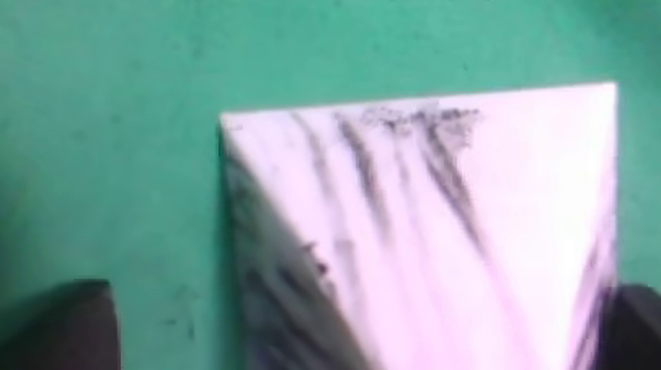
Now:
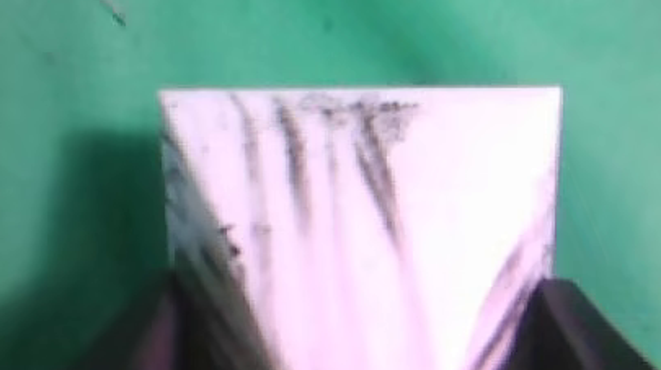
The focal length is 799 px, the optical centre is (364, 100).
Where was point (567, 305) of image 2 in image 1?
on the gripper
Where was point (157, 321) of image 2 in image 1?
on the gripper
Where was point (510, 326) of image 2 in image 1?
moved
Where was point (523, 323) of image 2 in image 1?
on the gripper
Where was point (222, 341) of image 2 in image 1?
moved
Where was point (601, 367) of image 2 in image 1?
on the gripper
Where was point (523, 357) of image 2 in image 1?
on the gripper
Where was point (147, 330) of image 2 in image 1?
on the gripper
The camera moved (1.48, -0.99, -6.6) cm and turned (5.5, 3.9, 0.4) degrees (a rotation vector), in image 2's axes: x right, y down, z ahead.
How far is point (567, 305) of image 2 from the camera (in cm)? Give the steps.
Match in image 1: it moves with the camera, so can't triangulate
Depth: about 10.6 cm
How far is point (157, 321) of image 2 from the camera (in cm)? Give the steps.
Match in image 1: it moves with the camera, so can't triangulate
Depth: about 9.9 cm
